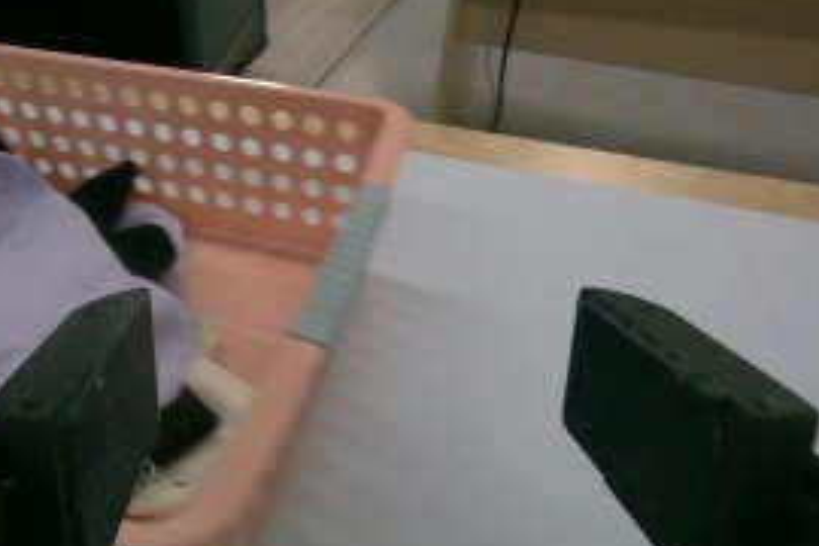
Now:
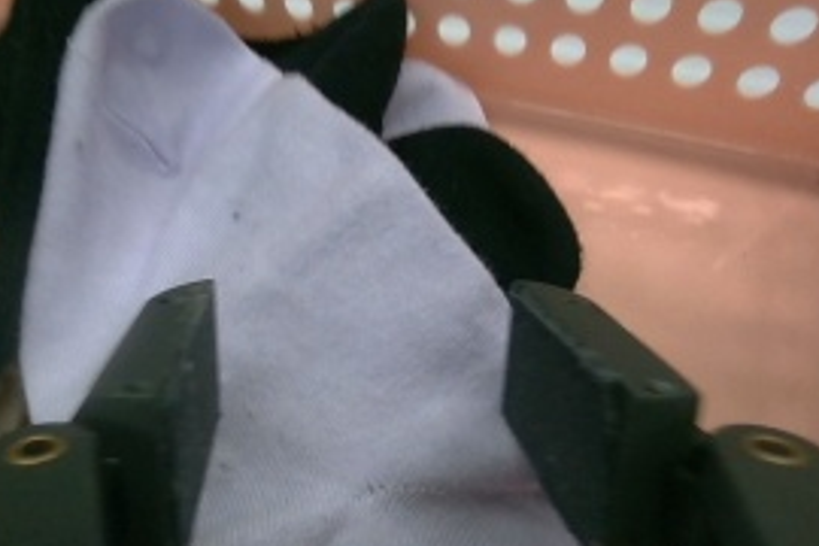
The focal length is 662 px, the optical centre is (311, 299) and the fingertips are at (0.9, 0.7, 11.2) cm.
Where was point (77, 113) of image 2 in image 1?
out of view
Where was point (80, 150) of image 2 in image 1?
out of view
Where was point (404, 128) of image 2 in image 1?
[123, 227]
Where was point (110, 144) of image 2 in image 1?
out of view
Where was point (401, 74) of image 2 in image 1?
[133, 206]
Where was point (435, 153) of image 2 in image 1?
[129, 237]
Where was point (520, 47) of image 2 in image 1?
[202, 199]
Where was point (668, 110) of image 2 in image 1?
[275, 232]
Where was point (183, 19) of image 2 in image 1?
[20, 172]
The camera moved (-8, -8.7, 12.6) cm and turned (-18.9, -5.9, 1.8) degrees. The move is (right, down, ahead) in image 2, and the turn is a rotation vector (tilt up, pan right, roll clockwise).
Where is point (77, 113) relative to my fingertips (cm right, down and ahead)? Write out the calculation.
Match in image 1: out of view, so can't triangulate
Estimated depth ~ 13.7 cm
Right of the camera = (x - centre x) * depth / focal length = (77 - 311) * 13.7 / 662 = -4.8 cm
Down from the camera = (y - centre y) * depth / focal length = (113 - 299) * 13.7 / 662 = -3.8 cm
From the fingertips = (right, down, depth) - fingertips = (-4.8, -3.8, 13.7) - (0.9, 0.7, 11.2) = (-5.7, -4.5, 2.5) cm
Would the fingertips close on that exact spot? no
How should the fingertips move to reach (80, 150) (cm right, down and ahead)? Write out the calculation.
Match in image 1: out of view, so can't triangulate
Estimated depth ~ 13.7 cm
Right of the camera = (x - centre x) * depth / focal length = (80 - 311) * 13.7 / 662 = -4.8 cm
Down from the camera = (y - centre y) * depth / focal length = (150 - 299) * 13.7 / 662 = -3.1 cm
From the fingertips = (right, down, depth) - fingertips = (-4.8, -3.1, 13.7) - (0.9, 0.7, 11.2) = (-5.7, -3.8, 2.5) cm
Would the fingertips close on that exact spot? no
